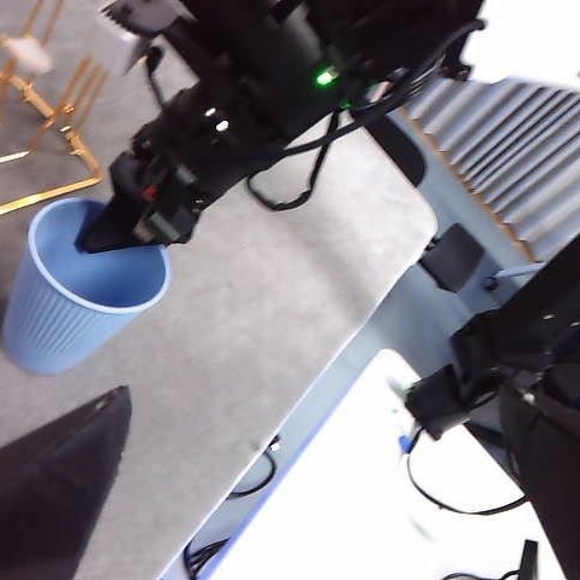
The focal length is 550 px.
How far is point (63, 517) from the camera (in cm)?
10.2
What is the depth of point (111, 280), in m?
0.373
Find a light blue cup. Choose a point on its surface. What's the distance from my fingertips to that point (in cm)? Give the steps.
Where the fingertips would meet: at (315, 401), depth ≈ 13.3 cm
Light blue cup: at (74, 296), depth ≈ 30.4 cm
Forward = object depth - fingertip depth = 30.4 - 13.3 = 17.1 cm
Right of the fingertips ≈ -13.3 cm
Down from the fingertips ≈ -2.4 cm
Straight-line distance = √(forward² + right² + down²) = √(17.1² + (-13.3)² + (-2.4)²) = 21.8 cm
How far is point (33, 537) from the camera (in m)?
0.093
